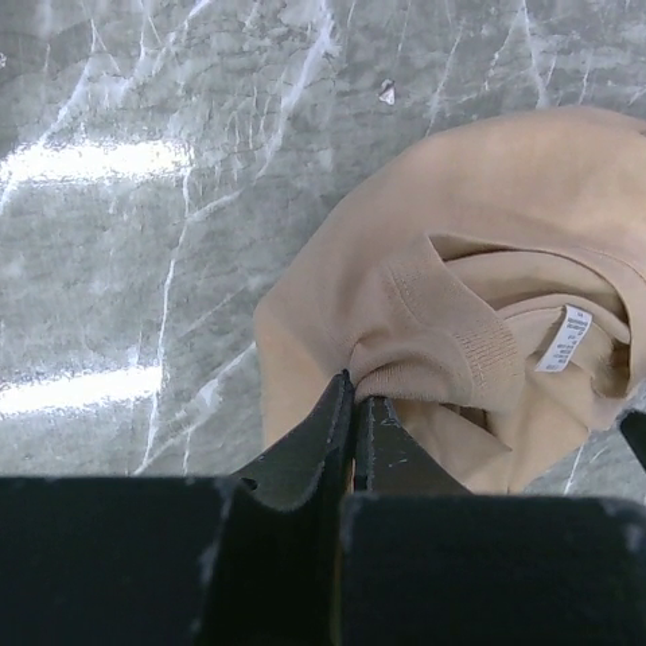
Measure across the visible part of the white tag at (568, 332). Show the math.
Physical size ≈ 2.9 cm
Edges: (550, 371), (580, 310)
Size in the image = sqrt((580 - 550)^2 + (371 - 310)^2) = 68 px
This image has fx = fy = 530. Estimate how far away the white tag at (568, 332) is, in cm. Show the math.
Distance = focal length * physical size / size in the image = 530 * 2.9 / 68 = 22.6 cm
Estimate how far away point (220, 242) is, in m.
0.270
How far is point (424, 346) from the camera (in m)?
0.141
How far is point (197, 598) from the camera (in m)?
0.032
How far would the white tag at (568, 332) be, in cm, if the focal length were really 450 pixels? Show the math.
Distance = focal length * physical size / size in the image = 450 * 2.9 / 68 = 19.2 cm
